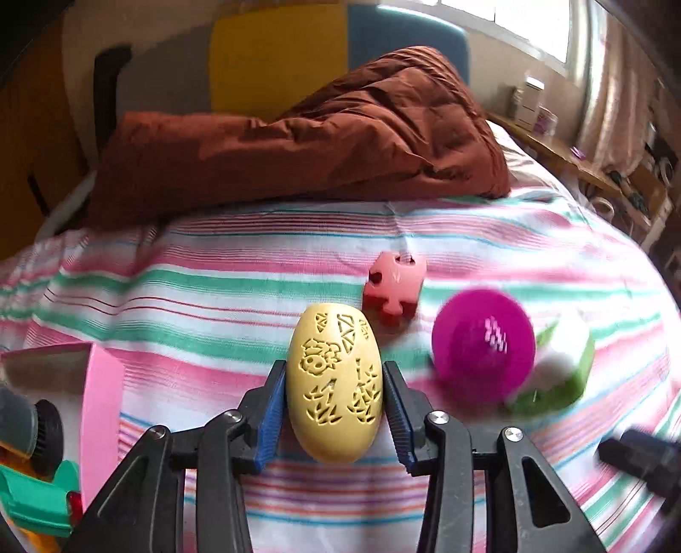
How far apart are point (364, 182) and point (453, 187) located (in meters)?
0.090

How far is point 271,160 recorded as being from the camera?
17.2 centimetres

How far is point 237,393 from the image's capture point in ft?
0.378

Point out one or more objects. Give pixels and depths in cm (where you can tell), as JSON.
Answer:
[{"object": "magenta disc", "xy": [483, 355], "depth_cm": 10.7}, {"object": "wooden side table", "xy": [596, 170]}, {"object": "brown quilt", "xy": [298, 149], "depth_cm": 17.2}, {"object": "pink box", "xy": [104, 396]}, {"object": "yellow carved egg", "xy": [334, 387], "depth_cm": 9.4}]

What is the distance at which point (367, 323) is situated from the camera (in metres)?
0.120

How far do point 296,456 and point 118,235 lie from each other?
0.264 m

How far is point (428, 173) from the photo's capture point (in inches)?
8.34

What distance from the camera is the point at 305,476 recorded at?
93mm

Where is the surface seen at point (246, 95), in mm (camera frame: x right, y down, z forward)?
(-234, -531, 508)

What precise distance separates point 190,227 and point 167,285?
0.224ft

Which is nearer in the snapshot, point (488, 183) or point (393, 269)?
point (393, 269)

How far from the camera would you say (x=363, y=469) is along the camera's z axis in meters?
0.097

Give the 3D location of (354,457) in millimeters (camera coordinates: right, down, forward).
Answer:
(7, 62, 87)

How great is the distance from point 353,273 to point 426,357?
7.0cm

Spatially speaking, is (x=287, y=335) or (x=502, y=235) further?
(x=502, y=235)

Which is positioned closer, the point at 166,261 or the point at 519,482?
the point at 519,482

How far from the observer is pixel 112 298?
0.505ft

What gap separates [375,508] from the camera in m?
0.085
